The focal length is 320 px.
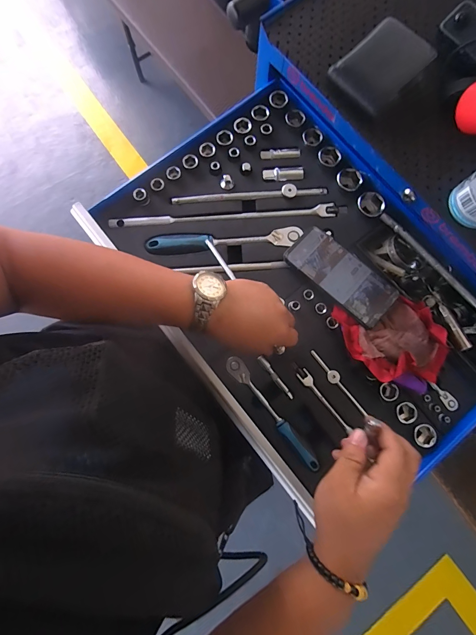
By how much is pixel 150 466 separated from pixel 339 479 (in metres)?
0.198

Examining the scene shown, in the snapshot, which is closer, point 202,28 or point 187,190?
point 187,190

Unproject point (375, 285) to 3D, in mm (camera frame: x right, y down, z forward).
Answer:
(200, -48, 457)

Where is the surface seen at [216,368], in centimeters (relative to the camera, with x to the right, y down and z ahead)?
(-3.1, 7.1, 45.5)

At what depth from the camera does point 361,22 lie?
441mm

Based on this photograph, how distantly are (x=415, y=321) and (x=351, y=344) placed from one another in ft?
0.339

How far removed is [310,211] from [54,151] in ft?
5.035

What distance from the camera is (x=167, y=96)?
1.399 metres

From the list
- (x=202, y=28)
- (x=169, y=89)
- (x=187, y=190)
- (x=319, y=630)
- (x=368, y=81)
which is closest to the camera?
(x=319, y=630)

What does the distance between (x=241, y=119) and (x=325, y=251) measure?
10.10 inches

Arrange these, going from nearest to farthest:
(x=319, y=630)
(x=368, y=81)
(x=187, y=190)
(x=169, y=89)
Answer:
(x=319, y=630)
(x=368, y=81)
(x=187, y=190)
(x=169, y=89)

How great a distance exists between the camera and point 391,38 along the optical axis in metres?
0.401

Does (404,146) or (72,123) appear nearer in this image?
(404,146)

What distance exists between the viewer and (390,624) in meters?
1.173

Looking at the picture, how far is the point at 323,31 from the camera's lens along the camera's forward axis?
43.8 cm

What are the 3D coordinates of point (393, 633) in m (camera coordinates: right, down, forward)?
(0.540, 1.095, 1.159)

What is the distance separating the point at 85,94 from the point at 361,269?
5.571ft

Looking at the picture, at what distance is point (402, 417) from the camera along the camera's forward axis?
1.496 ft

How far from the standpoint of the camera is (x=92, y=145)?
146.3cm

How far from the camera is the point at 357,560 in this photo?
302 millimetres

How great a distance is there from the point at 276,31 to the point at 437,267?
415 mm

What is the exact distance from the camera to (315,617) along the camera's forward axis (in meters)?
0.280

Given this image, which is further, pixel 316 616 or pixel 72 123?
pixel 72 123
